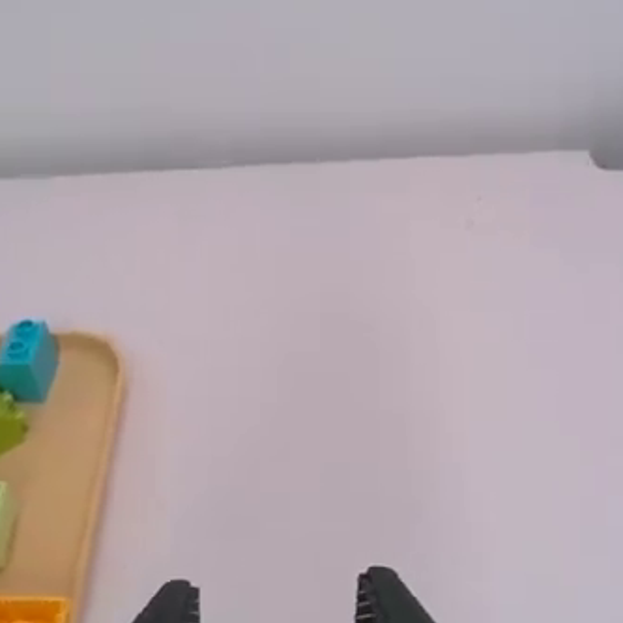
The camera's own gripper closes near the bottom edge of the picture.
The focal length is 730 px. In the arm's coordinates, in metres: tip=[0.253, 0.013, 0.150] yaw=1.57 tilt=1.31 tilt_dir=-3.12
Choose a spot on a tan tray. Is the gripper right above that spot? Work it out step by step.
Tan tray: at (66, 455)
Where the gripper would land: below the image
Offset right in the image ≈ -0.115 m
Offset up in the image ≈ 0.185 m
Image right, in the arm's axes = (cos(yaw), sin(yaw)) = (cos(1.57), sin(1.57)) = (0.001, 1.000)
Image up, in the arm's axes = (-sin(yaw), cos(yaw)) = (-1.000, 0.001)
Move = offset right · image right + offset up · image up = -0.115 · (0.001, 1.000) + 0.185 · (-1.000, 0.001) = (-0.185, -0.115) m
Goal = tip + move = (0.253, 0.013) + (-0.185, -0.115) = (0.068, -0.102) m
Length of the move = √((-0.185)² + (-0.115)²) = 0.218 m
Lined up (within 0.02 m)? 0.218 ≥ 0.02, so no
